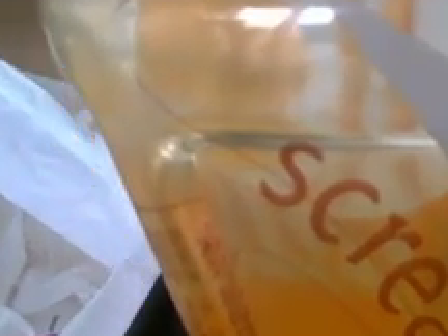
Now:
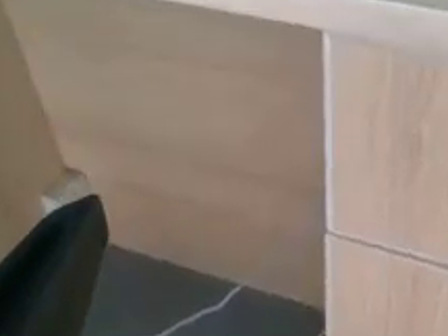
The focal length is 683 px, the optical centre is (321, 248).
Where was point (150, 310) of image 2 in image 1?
out of view
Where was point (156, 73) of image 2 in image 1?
out of view
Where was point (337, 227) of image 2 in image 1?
out of view
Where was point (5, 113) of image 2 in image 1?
out of view
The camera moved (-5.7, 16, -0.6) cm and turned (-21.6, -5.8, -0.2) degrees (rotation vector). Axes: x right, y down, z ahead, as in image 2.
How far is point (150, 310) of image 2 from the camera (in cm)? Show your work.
Same point in image 1: out of view, so can't triangulate
Depth by eye ≈ 129.7 cm
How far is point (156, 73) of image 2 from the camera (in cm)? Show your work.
Same point in image 1: out of view, so can't triangulate
Depth by eye ≈ 100.1 cm
